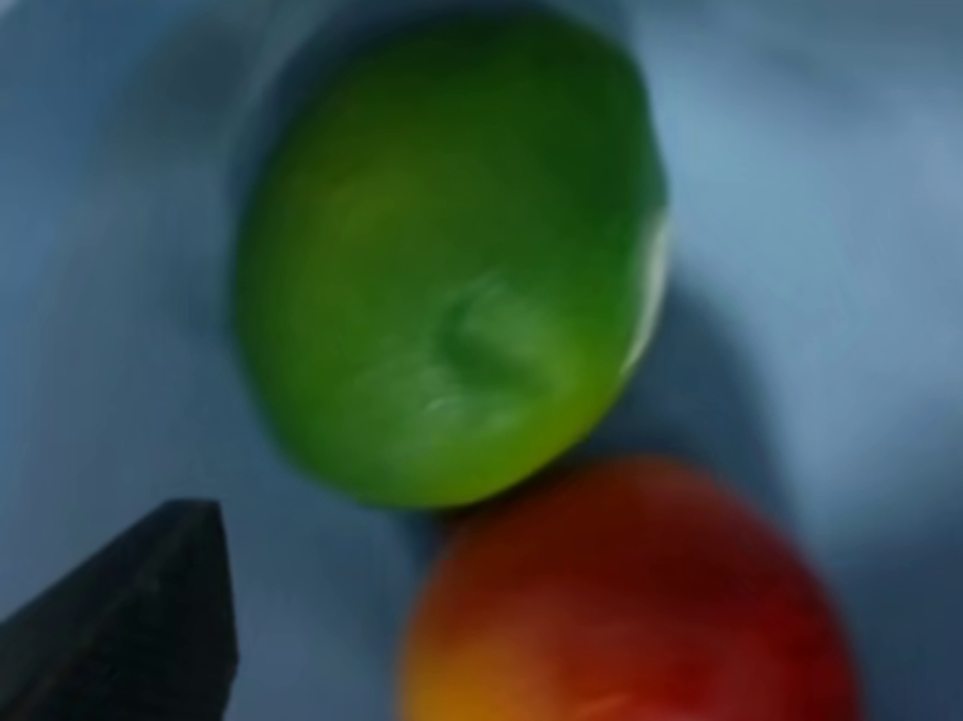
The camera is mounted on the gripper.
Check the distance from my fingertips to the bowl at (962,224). The bowl at (962,224) sits 99 mm from the gripper's fingertips.
